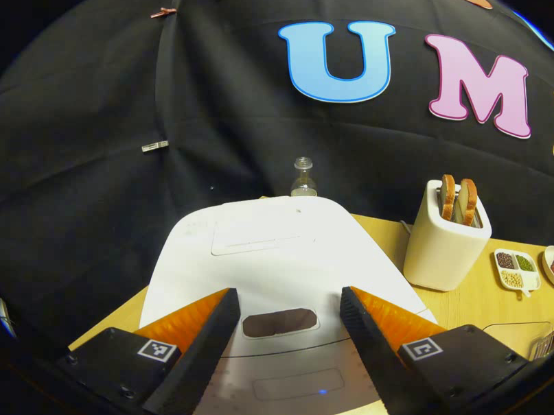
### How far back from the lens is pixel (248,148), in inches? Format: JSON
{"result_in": 27.1}

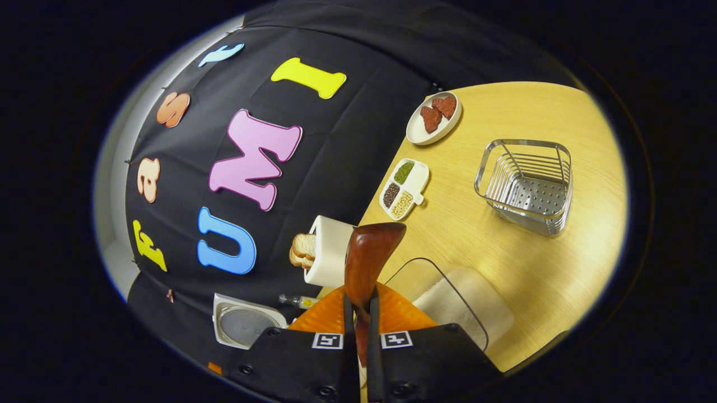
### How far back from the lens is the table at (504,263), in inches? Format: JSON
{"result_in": 6.6}

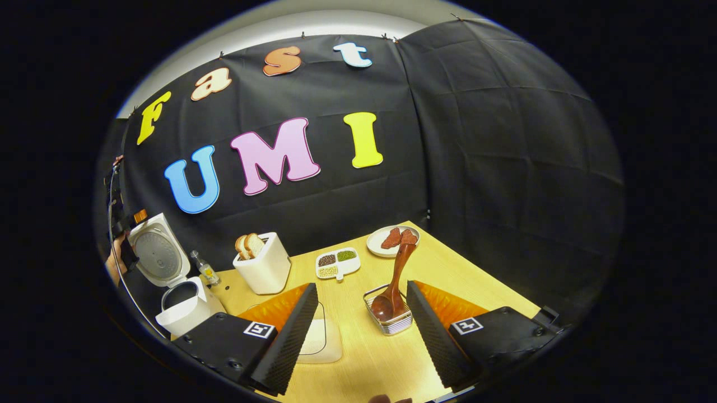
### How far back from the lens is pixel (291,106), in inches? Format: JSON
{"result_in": 25.4}

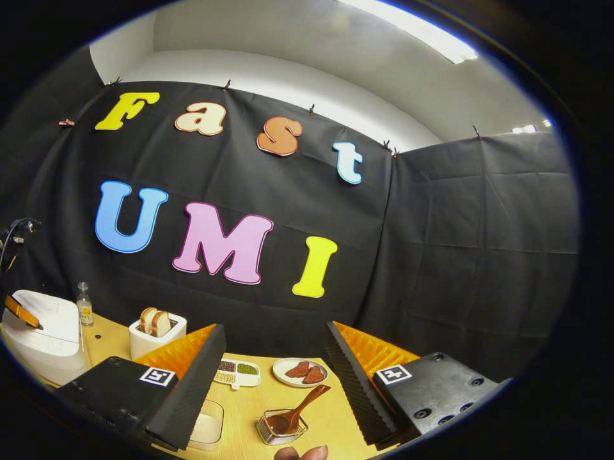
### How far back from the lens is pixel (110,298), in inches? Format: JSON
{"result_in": 19.7}

